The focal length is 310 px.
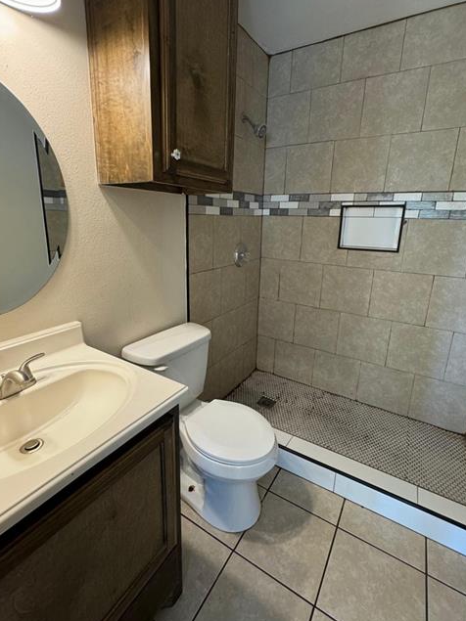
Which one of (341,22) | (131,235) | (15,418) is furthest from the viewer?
(341,22)

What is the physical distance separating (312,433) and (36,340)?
1.50 metres

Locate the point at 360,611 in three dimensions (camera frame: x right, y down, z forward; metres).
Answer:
(0.44, 1.03, 1.15)

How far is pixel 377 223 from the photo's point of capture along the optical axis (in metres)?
1.81

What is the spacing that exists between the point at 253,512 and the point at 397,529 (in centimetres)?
64

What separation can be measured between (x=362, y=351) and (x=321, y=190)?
1.06 metres

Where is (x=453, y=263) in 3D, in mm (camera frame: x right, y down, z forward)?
(1180, -261, 1670)

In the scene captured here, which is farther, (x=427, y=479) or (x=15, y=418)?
(x=427, y=479)

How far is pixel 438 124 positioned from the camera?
5.07 feet

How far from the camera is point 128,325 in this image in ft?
4.34

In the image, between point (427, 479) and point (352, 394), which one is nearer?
point (427, 479)

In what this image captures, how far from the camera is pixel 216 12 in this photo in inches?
39.2

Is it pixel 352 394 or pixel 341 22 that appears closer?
pixel 341 22

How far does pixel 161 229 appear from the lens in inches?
53.8

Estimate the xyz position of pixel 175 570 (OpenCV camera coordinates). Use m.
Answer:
(-0.19, 0.84, 1.07)

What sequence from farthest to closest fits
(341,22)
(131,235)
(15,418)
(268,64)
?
(268,64)
(341,22)
(131,235)
(15,418)

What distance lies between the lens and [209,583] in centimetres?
121

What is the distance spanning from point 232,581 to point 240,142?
2.06m

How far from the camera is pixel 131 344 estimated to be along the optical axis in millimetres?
1313

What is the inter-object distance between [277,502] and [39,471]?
1249 millimetres

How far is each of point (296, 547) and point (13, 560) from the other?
3.74 feet

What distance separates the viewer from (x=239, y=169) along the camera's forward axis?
1.80 metres

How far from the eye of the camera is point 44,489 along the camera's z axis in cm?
58
